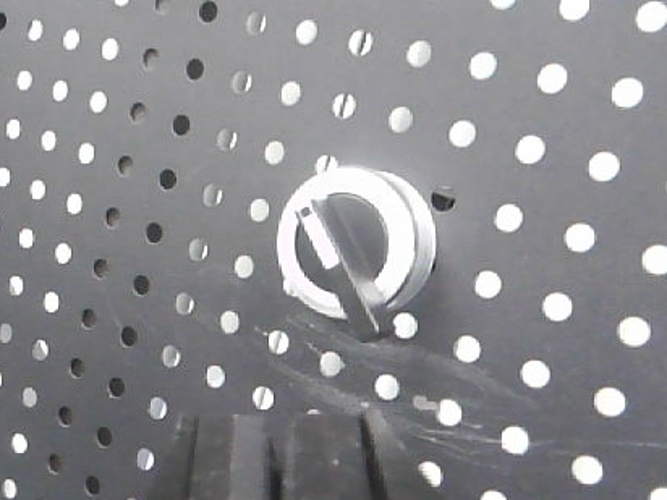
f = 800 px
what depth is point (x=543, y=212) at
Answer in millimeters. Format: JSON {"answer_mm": 193}
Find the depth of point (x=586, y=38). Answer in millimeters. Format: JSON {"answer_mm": 187}
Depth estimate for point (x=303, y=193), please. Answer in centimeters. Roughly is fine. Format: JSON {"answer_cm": 19}
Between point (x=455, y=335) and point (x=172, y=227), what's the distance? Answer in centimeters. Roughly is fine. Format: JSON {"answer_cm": 9}
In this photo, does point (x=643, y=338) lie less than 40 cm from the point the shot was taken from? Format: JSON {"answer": true}
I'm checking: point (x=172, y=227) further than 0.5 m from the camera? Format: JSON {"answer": false}
